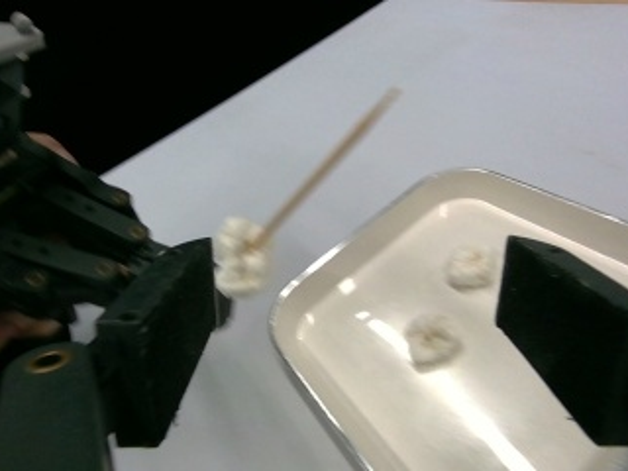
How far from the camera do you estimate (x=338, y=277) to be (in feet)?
0.781

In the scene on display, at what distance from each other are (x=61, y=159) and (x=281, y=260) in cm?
13.5

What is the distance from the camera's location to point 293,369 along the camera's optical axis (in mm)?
195

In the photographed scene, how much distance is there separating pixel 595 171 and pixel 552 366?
0.193 m

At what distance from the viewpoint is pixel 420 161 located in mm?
294

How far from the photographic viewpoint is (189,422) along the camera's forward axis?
0.214 m

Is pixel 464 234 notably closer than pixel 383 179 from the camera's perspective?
Yes

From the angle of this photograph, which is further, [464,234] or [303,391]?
[464,234]

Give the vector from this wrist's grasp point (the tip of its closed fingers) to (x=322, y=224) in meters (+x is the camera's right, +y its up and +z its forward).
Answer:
(-0.004, 0.014, 0.173)

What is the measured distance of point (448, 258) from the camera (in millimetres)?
224

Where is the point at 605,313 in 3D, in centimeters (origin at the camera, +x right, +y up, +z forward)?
(4.8, -1.3, 6.8)

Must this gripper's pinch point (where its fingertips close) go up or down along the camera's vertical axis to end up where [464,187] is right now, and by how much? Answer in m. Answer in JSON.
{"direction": "up", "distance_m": 0.034}

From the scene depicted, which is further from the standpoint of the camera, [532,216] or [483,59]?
[483,59]

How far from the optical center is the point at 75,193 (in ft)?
0.600

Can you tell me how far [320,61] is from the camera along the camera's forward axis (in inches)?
19.75

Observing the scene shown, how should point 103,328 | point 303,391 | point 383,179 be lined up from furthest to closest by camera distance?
point 383,179
point 303,391
point 103,328

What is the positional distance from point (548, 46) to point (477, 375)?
0.296 metres

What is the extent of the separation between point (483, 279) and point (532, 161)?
0.101 m

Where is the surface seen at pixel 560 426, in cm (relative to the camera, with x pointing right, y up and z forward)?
(8.9, -6.9, 15.1)

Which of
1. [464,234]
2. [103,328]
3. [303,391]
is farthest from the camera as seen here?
[464,234]

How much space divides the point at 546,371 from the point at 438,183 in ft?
0.580

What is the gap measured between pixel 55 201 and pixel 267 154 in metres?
0.227

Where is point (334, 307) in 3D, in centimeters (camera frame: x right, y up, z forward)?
(1.1, -3.8, 23.0)

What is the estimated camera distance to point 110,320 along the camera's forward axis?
6.6cm

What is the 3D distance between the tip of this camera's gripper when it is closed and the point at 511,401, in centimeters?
10.2

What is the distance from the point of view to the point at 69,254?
0.534 ft

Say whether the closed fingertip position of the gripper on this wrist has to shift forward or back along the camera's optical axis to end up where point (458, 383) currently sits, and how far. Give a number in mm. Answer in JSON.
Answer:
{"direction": "forward", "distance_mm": 64}
